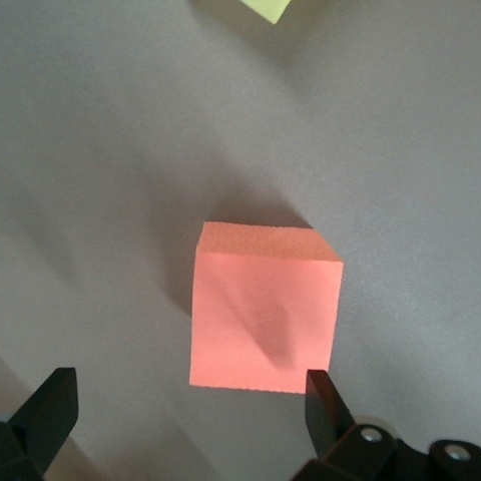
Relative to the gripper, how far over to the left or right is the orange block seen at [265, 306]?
right by 0.030 m
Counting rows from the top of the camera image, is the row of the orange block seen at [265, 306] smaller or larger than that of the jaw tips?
smaller
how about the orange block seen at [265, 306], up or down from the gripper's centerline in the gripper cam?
up
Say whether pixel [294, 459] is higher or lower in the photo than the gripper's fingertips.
lower
